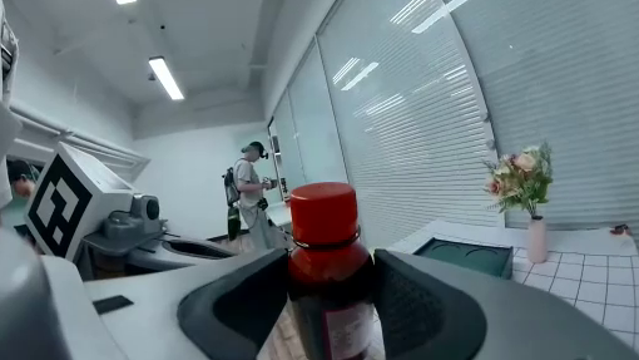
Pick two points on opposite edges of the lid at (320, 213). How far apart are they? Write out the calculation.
Real span ≈ 2.9 cm
Opposite edges: (292, 215), (356, 211)
Span in the image = √((356 - 292)² + (215 - 211)²) = 64 px
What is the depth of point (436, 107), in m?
0.796
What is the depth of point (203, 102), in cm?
400.0
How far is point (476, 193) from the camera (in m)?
0.668
